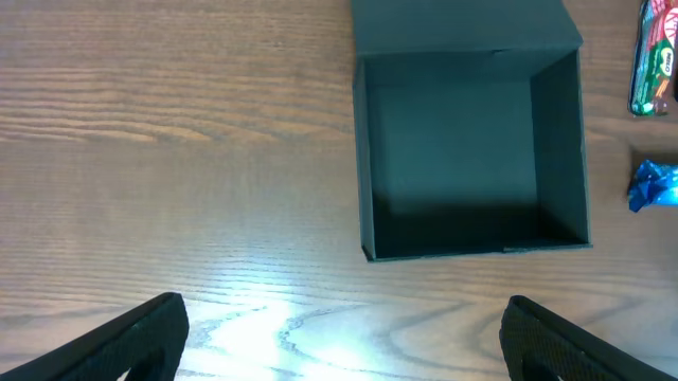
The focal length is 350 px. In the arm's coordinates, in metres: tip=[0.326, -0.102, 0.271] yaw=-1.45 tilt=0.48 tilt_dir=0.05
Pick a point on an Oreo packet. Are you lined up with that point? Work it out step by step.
Oreo packet: at (650, 91)
Spot straight below the gripper: (331, 227)
Error right in the image ≈ 0.337 m
Error up in the image ≈ 0.148 m
Image right, in the arm's axes = (cos(yaw), sin(yaw)) = (cos(-1.45), sin(-1.45)) = (0.121, -0.993)
Image up, in the arm's axes = (-sin(yaw), cos(yaw)) = (0.993, 0.121)
Move = error right · image right + error up · image up = 0.337 · (0.121, -0.993) + 0.148 · (0.993, 0.121) = (0.188, -0.317) m
New position = tip + move = (0.326, -0.102) + (0.188, -0.317) = (0.514, -0.419) m
Length of the move = √(0.188² + (-0.317)²) = 0.369 m
Lined up (within 0.02 m)? 0.369 ≥ 0.02, so no
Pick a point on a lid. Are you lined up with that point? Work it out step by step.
Lid: at (398, 25)
Spot straight below the gripper: (331, 227)
Error right in the image ≈ 0.059 m
Error up in the image ≈ 0.189 m
Image right, in the arm's axes = (cos(yaw), sin(yaw)) = (cos(-1.45), sin(-1.45)) = (0.121, -0.993)
Image up, in the arm's axes = (-sin(yaw), cos(yaw)) = (0.993, 0.121)
Move = error right · image right + error up · image up = 0.059 · (0.121, -0.993) + 0.189 · (0.993, 0.121) = (0.195, -0.036) m
New position = tip + move = (0.326, -0.102) + (0.195, -0.036) = (0.521, -0.138) m
Length of the move = √(0.195² + (-0.036)²) = 0.198 m
Lined up (within 0.02 m)? 0.198 ≥ 0.02, so no
